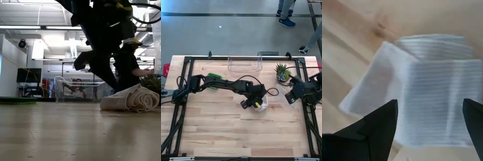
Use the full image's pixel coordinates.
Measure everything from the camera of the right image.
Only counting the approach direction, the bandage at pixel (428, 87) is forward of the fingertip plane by 0.5 in.
